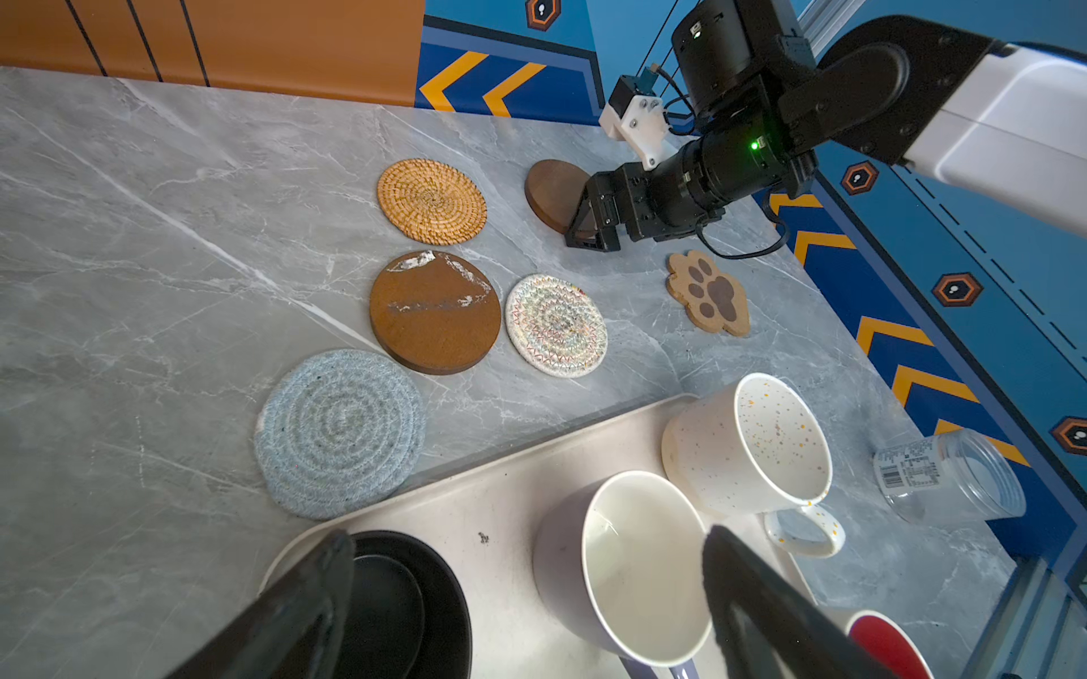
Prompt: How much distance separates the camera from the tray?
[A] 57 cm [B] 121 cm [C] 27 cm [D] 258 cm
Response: C

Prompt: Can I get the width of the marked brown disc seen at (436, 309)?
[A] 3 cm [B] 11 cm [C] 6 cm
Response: B

